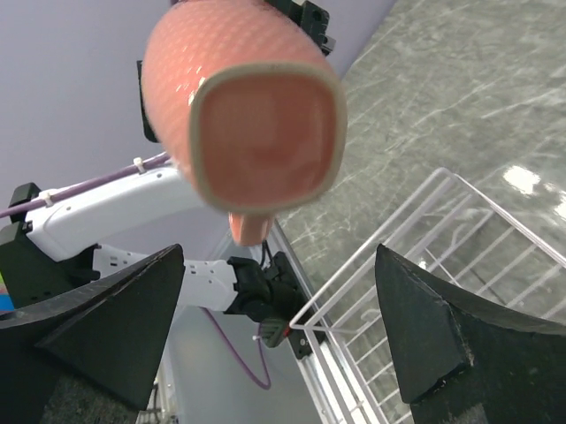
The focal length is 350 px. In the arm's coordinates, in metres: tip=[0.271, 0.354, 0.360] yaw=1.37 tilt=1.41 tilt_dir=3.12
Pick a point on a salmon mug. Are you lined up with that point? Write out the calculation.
Salmon mug: pixel (244, 99)
Spot straight below the gripper: (535, 325)
Offset right in the picture ≈ 0.046 m (measured parallel to the ground, though from here the point appears left of the landing spot)
Offset up in the picture ≈ 0.022 m
Picture right, in the arm's axes = (cos(yaw), sin(yaw)) = (cos(1.37), sin(1.37)) = (0.199, 0.980)
Picture up, in the arm's axes = (-sin(yaw), cos(yaw)) = (-0.980, 0.199)
Move = offset right · picture right + offset up · picture up = 0.046 · (0.199, 0.980) + 0.022 · (-0.980, 0.199) = (-0.012, 0.049) m
New position = tip + move = (0.271, 0.354) + (-0.012, 0.049) = (0.259, 0.403) m
Length of the move = √((-0.012)² + 0.049²) = 0.050 m
Lined up (within 0.02 m)? 0.050 ≥ 0.02, so no
